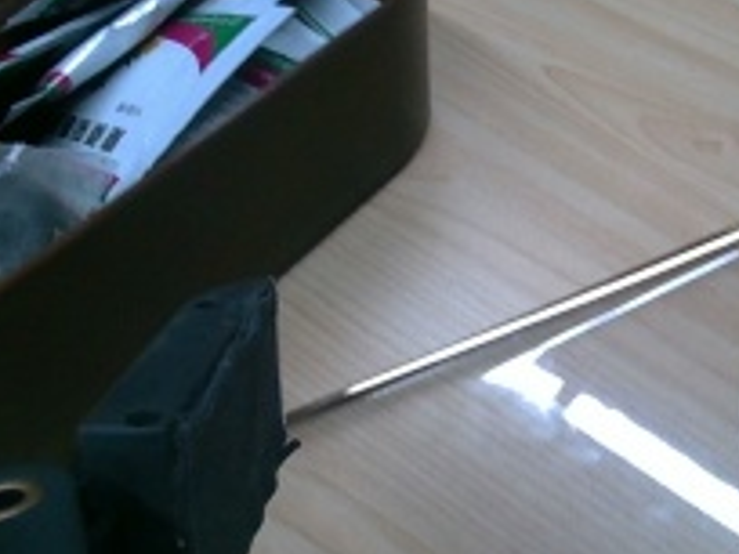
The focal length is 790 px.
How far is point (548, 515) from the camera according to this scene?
0.18 metres

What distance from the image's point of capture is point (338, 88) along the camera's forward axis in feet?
0.65

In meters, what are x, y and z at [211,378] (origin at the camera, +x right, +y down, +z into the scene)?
(-0.015, 0.010, 0.077)

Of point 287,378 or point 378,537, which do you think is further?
point 287,378

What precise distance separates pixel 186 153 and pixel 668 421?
13.2cm

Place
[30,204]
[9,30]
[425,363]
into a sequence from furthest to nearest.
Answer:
[9,30] → [425,363] → [30,204]

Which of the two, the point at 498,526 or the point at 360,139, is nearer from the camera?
the point at 498,526

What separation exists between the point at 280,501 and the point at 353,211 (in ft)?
0.29

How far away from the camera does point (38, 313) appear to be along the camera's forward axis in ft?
0.54

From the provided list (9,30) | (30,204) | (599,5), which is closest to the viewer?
(30,204)

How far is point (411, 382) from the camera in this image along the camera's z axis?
0.21 metres

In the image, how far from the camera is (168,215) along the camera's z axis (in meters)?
0.18

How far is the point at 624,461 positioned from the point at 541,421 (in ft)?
0.07

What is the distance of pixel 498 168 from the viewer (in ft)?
0.80

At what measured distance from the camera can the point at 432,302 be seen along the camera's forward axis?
0.719ft

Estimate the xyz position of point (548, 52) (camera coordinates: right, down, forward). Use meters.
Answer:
(0.064, -0.079, 0.273)

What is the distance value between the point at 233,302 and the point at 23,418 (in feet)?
0.35

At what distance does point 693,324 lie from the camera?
208 millimetres

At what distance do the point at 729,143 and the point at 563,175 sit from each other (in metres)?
0.06

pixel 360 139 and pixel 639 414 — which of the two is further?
pixel 360 139

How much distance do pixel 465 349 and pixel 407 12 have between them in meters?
0.09

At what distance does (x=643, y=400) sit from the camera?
19.7 cm

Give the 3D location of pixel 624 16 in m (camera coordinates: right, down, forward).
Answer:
(0.094, -0.096, 0.281)
